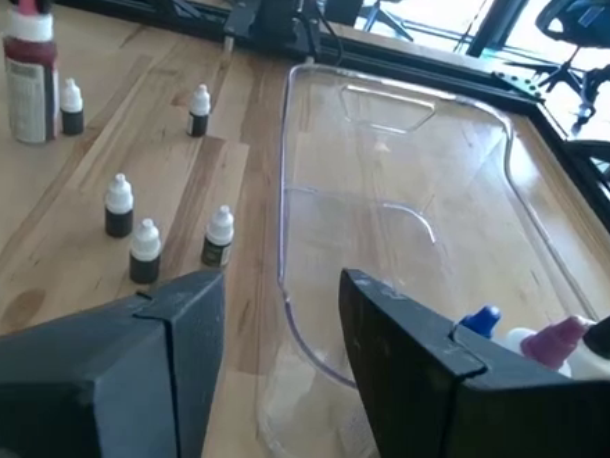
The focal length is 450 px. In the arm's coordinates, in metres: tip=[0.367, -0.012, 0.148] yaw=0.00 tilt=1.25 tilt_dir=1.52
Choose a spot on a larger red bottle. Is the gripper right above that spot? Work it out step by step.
Larger red bottle: at (29, 43)
Going straight down, the gripper lands: below the picture
Offset right in the picture ~ -0.150 m
Offset up in the picture ~ 0.228 m
Picture right, in the arm's axes = (cos(yaw), sin(yaw)) = (cos(0.00), sin(0.00)) = (1.000, 0.000)
Picture up, in the arm's axes = (-sin(yaw), cos(yaw)) = (0.000, 1.000)
Move = offset right * picture right + offset up * picture up = -0.150 * (1.000, 0.000) + 0.228 * (0.000, 1.000) = (-0.150, 0.228) m
New position = tip + move = (0.367, -0.012) + (-0.150, 0.228) = (0.217, 0.216) m
Distance to move = sqrt((-0.150)**2 + 0.228**2) = 0.273 m
Lined up (within 0.02 m)? 0.273 >= 0.02, so no
